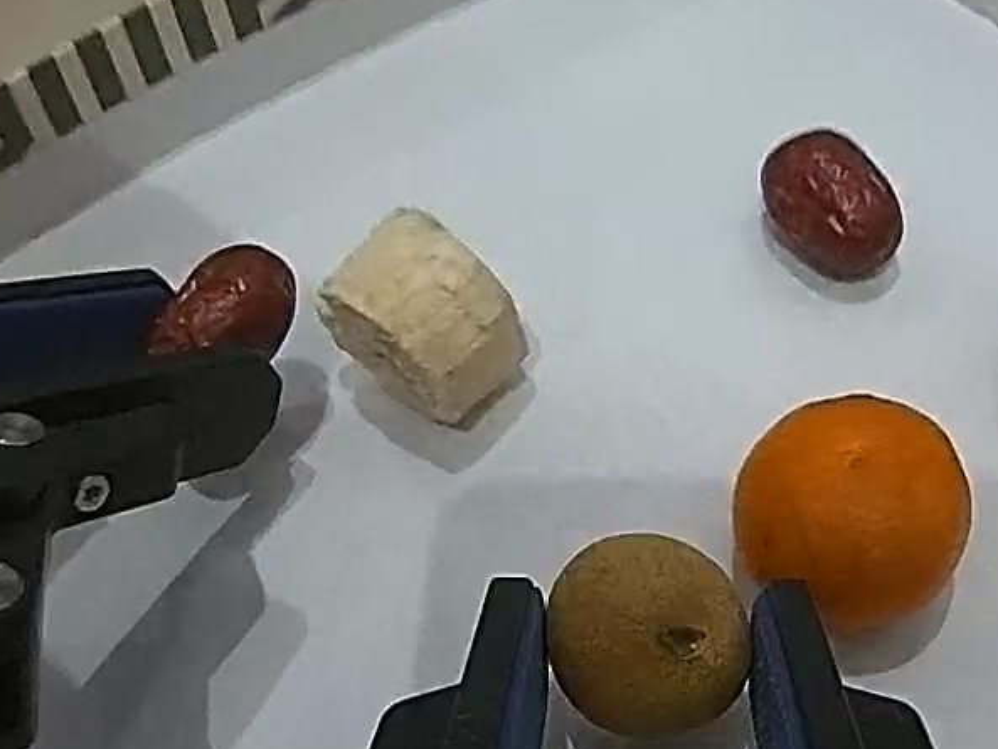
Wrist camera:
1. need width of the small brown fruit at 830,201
2.7 centimetres
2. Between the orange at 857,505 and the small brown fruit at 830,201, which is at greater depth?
the small brown fruit
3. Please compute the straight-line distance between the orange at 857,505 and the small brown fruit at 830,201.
6.3 centimetres
